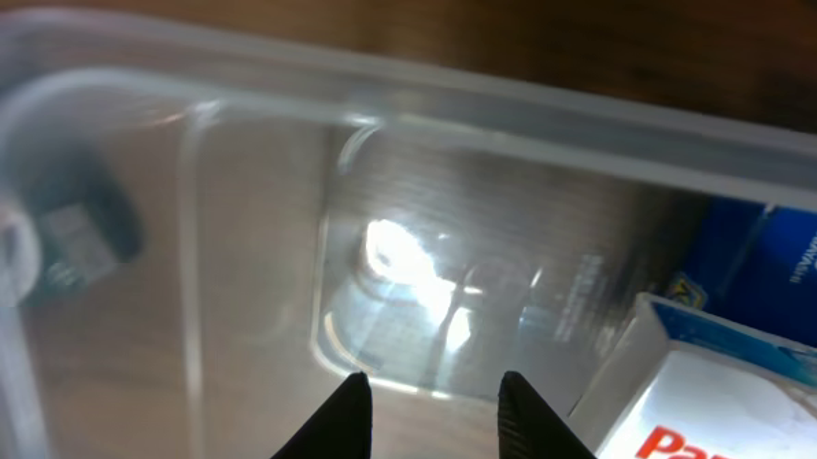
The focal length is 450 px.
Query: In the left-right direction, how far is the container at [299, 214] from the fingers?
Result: left: 0.047 meters
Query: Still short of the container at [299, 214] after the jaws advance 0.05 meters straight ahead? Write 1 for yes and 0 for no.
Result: 1
